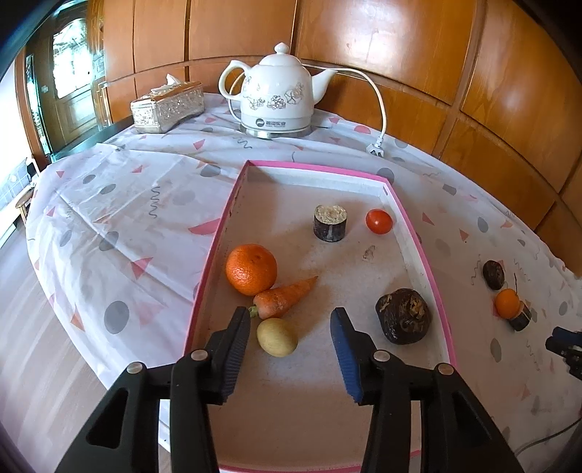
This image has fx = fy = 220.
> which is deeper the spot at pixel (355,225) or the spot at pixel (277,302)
spot at pixel (355,225)
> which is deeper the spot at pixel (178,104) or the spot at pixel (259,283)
spot at pixel (178,104)
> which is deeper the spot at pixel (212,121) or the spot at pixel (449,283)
spot at pixel (212,121)
